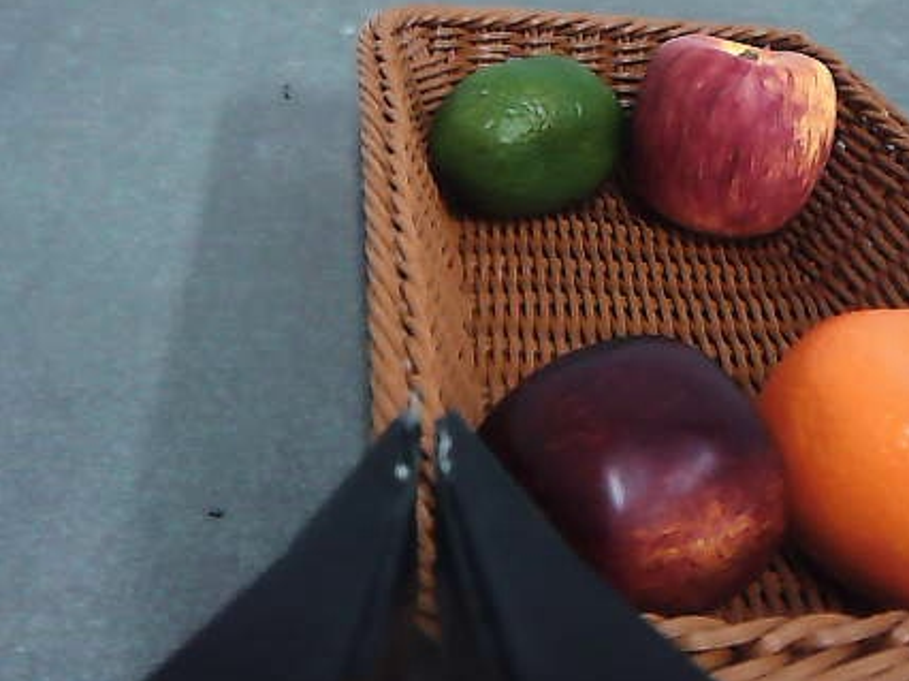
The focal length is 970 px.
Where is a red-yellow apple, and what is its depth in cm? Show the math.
Pixel: (732, 127)
Opposite edges: (632, 119), (827, 157)
Span in pixels = √((827 − 632)² + (157 − 119)²) = 199 px
Physical span ≈ 6.9 cm
Depth = focal length × physical span / span in pixels = 970 × 6.9 / 199 = 33.6 cm
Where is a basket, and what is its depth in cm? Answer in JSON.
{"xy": [472, 299], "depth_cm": 32.5}
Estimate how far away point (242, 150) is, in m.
0.416
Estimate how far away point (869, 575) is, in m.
0.217
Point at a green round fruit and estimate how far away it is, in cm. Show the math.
Pixel: (528, 129)
Opposite edges: (429, 146), (621, 127)
Span in pixels = √((621 − 429)² + (146 − 127)²) = 193 px
Physical span ≈ 7.1 cm
Depth = focal length × physical span / span in pixels = 970 × 7.1 / 193 = 35.7 cm
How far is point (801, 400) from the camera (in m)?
0.228
